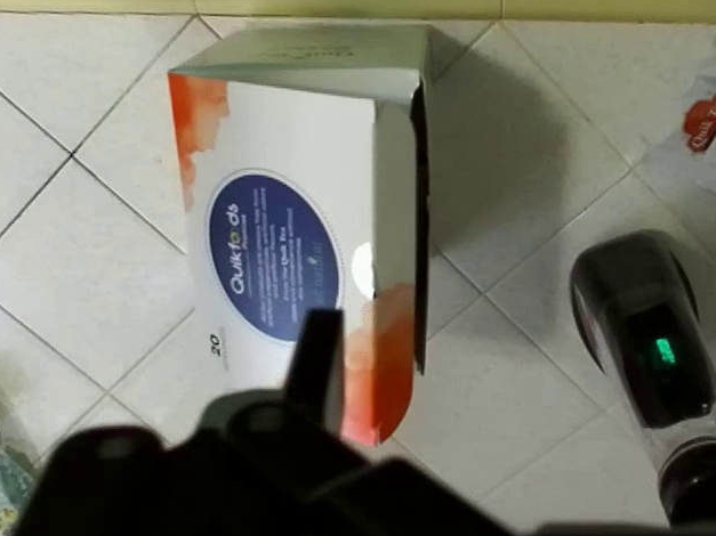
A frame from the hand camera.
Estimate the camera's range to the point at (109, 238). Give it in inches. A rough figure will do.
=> 19 inches
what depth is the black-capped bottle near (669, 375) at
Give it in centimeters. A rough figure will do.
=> 36 centimeters
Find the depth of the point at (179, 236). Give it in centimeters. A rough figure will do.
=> 49 centimeters
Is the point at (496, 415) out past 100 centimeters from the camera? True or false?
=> false
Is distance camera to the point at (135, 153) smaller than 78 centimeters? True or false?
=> true
